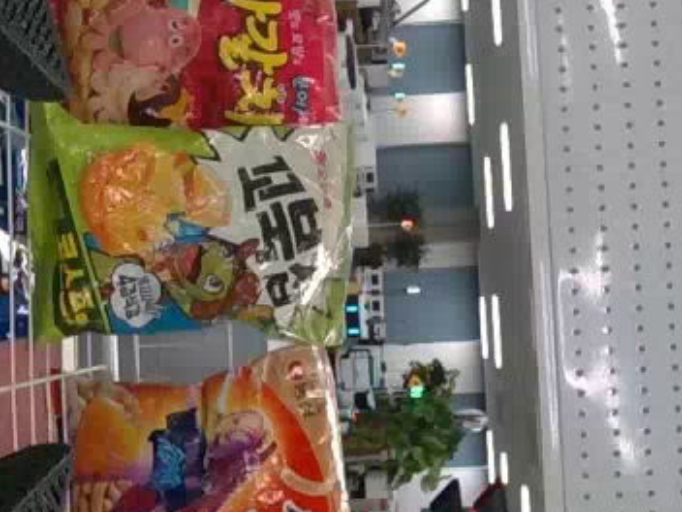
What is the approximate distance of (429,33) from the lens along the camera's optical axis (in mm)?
9156

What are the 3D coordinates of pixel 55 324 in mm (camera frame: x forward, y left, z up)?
(497, 184, -45)

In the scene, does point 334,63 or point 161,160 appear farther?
point 334,63

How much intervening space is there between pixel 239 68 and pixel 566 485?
0.402 metres

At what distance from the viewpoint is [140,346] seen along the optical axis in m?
0.632

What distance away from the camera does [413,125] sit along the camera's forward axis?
9100 mm

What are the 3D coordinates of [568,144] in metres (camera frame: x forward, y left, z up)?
(0.600, -0.180, 0.088)

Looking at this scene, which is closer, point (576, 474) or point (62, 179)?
point (62, 179)

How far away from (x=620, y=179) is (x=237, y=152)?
0.979 ft

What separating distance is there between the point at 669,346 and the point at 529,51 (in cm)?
25.7

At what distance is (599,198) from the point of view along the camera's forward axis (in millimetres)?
596

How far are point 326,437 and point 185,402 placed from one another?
0.105 m

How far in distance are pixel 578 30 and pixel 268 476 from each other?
41.8 cm

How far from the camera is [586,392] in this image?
0.589 m

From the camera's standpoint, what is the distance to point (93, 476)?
52.4 centimetres

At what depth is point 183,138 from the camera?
52.7 centimetres

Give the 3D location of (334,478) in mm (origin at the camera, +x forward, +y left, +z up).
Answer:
(559, 5, -163)

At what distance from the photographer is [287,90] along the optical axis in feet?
1.881

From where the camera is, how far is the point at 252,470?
534 millimetres

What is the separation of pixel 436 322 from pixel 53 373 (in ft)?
28.031
